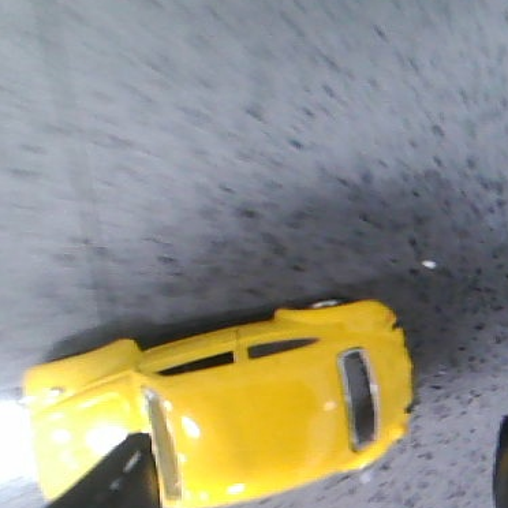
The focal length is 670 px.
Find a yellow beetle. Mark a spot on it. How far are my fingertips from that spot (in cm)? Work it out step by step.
Where the fingertips would meet: at (339, 477), depth: about 11.7 cm
Yellow beetle: at (254, 410), depth: about 15.7 cm
Ahead = object depth - fingertip depth = 15.7 - 11.7 = 4.0 cm
Right of the fingertips: about -1.9 cm
Down from the fingertips: about -0.4 cm
Straight-line distance = sqrt(ahead^2 + right^2 + down^2) = sqrt(4.0^2 + (-1.9)^2 + (-0.4)^2) = 4.4 cm
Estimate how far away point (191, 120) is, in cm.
18.6
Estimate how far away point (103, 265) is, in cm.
18.7
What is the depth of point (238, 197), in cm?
19.1
